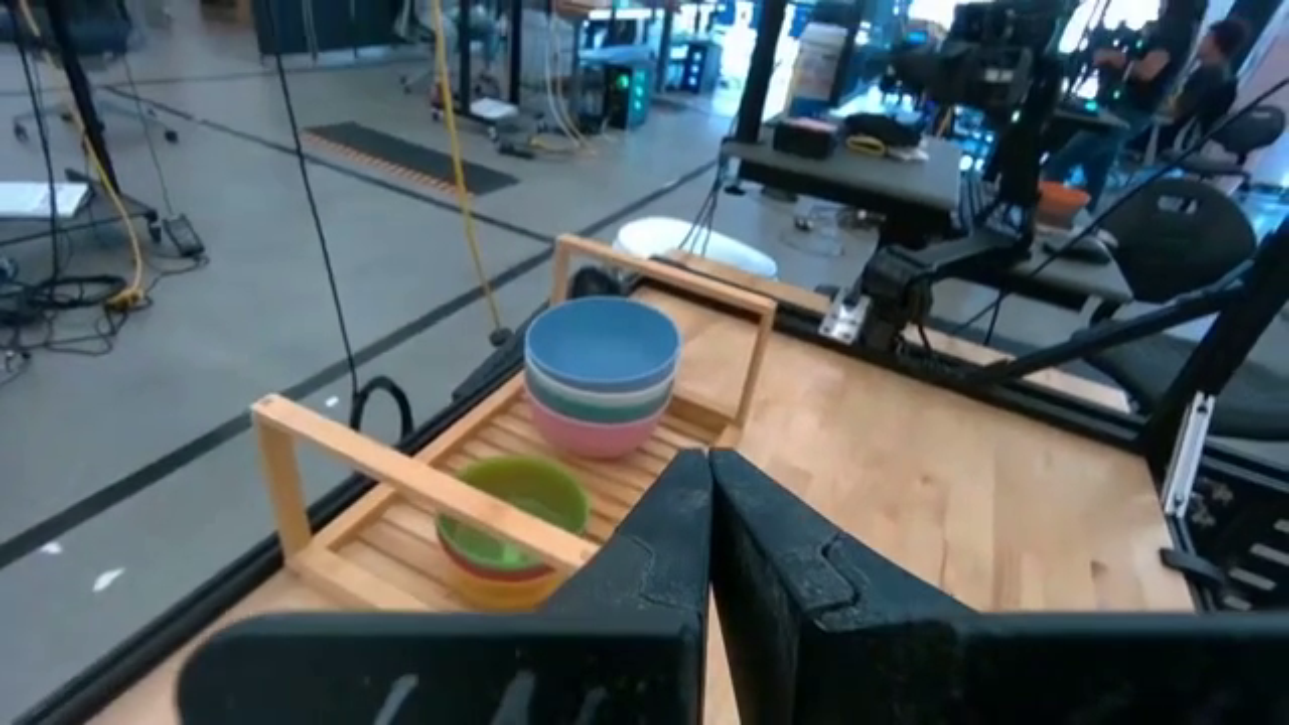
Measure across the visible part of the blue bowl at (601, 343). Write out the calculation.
True span ≈ 15.0 cm
Edges: (526, 344), (679, 344)
Span in the image = 679 - 526 = 153 px
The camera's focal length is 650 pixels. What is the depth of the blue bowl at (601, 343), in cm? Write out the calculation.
Distance from the camera = focal length · true span / span in the image = 650 · 15.0 / 153 = 63.7 cm
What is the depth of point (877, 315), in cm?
92.9
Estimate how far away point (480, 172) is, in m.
3.886
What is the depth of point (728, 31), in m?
5.880
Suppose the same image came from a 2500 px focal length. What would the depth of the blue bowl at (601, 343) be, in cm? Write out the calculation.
Distance from the camera = focal length · true span / span in the image = 2500 · 15.0 / 153 = 245.1 cm
